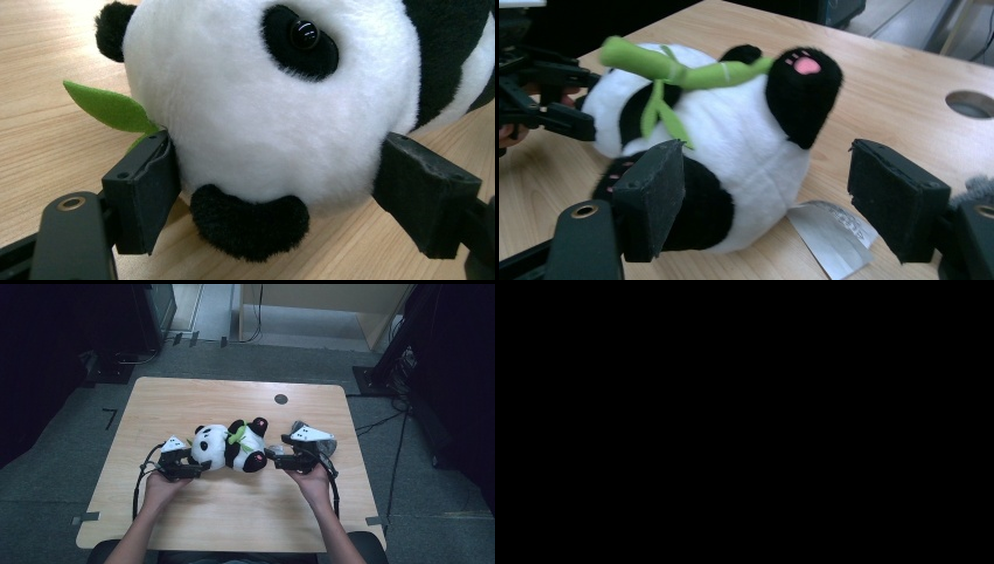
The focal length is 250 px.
Query: Could you work out the distance between the white label at (832, 233) and pixel (726, 60)? In metres, please. No need to be exact.
Result: 0.16 meters or so.
Query: How far does the camera sit from the green bamboo sprig at (686, 70)? In metres, please. No need to be exact.
Result: Its depth is about 0.17 meters.
Query: The white label at (832, 233) — depth? In metres, please. No need to be exact.
Result: Around 0.20 meters.
Query: At what distance from the camera does pixel (879, 124) appear? In metres, please. No need to be exact.
Result: That's 0.27 meters.
Query: In the actual world, pixel (974, 51) is how far from the green bamboo sprig at (686, 70)? In metres, please. No need to be exact.
Result: 1.78 meters or so.
Query: Which one is more distant from the lens: pixel (955, 102) or pixel (654, 24)?
Result: Pixel (654, 24), I'd say.
